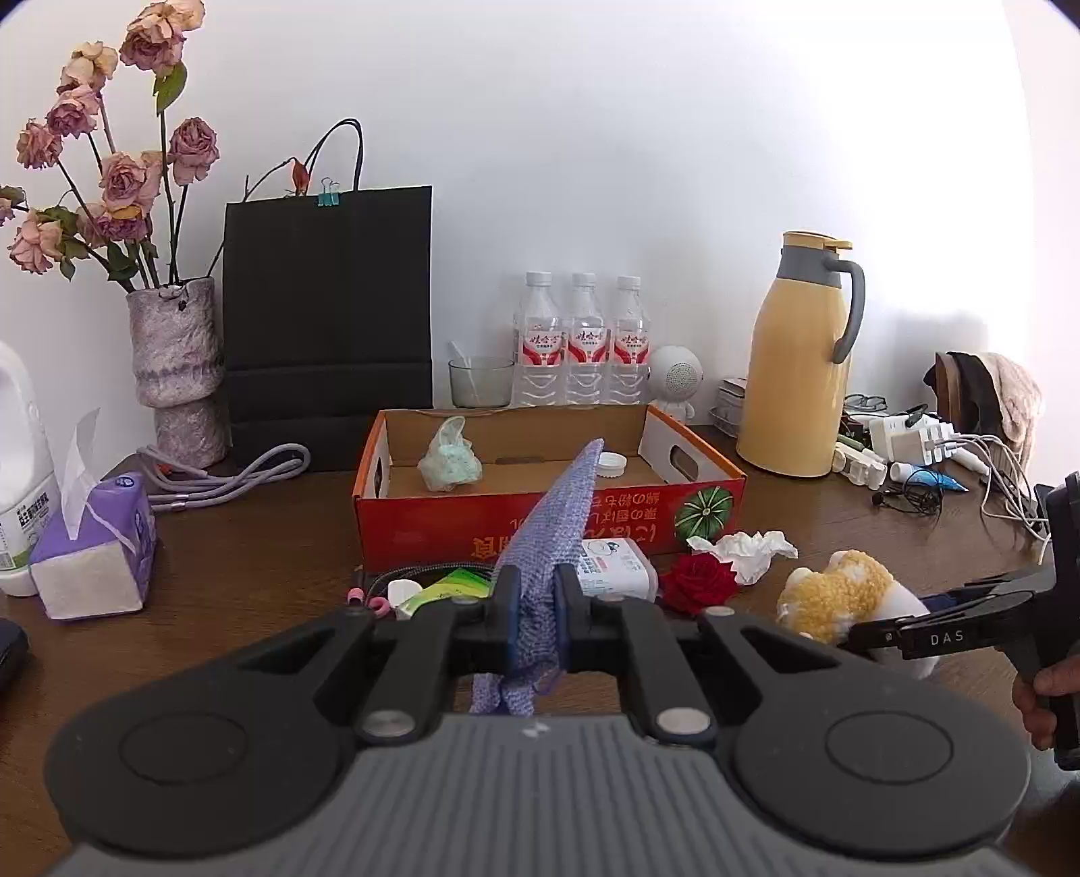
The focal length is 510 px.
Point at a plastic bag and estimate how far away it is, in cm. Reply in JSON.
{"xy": [447, 464], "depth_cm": 49.8}
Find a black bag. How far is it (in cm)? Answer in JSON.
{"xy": [328, 291], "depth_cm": 50.6}
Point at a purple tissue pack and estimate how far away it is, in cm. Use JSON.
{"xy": [118, 537], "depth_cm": 27.2}
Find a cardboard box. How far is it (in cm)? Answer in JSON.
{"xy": [523, 448], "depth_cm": 60.0}
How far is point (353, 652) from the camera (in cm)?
7.9
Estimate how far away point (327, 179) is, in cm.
54.3
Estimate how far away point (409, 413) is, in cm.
55.7
